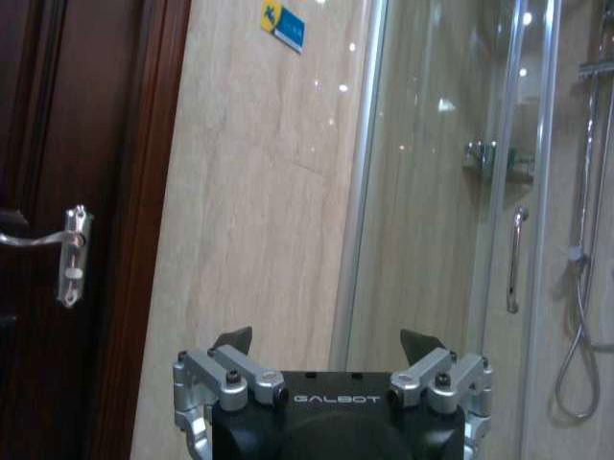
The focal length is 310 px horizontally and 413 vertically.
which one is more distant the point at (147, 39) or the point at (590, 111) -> the point at (590, 111)
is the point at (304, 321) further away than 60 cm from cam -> yes
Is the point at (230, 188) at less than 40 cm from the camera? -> no
